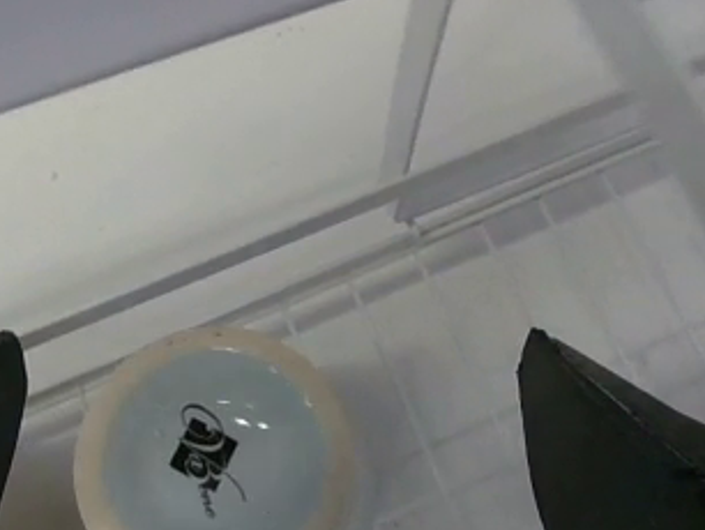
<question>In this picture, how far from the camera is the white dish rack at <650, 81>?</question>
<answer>It's 13.7 cm away.</answer>
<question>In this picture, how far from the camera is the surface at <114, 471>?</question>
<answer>It's 21.4 cm away.</answer>
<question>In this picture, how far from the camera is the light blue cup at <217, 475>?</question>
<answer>It's 21.9 cm away.</answer>
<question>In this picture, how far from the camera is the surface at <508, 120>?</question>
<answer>It's 40.6 cm away.</answer>
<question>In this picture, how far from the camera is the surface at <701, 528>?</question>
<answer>It's 8.4 cm away.</answer>
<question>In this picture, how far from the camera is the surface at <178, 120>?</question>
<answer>It's 39.8 cm away.</answer>
